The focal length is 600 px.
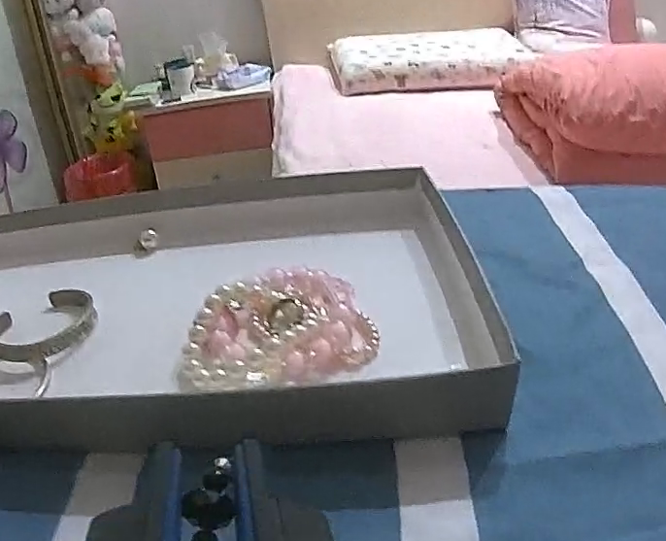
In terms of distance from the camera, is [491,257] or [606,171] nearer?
[491,257]

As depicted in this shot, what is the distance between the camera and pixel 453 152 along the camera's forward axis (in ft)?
4.39

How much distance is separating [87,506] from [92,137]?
210.2 centimetres

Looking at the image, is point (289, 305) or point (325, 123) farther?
point (325, 123)

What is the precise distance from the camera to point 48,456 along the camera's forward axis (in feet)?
0.75

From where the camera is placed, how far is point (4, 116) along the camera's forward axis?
5.686ft

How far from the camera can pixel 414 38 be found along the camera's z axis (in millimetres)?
1976

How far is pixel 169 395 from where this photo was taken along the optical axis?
212 mm

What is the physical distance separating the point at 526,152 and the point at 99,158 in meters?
1.49

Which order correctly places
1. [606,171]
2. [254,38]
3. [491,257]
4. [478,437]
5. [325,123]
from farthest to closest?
1. [254,38]
2. [325,123]
3. [606,171]
4. [491,257]
5. [478,437]

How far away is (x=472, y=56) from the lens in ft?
5.76

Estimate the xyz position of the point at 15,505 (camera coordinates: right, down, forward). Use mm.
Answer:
(-127, 96, 204)

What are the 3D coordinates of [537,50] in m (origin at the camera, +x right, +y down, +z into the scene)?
(0.726, -0.745, 1.873)

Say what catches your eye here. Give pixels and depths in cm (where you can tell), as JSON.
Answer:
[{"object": "grey shallow box", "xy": [172, 413], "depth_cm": 21.7}, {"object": "cloth", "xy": [648, 411], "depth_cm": 23.4}, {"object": "small ring", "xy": [148, 241]}]

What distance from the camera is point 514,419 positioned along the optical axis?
239mm

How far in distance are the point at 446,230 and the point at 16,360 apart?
9.76 inches

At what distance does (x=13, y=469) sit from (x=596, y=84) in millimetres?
1200

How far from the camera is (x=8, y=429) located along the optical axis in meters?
0.22
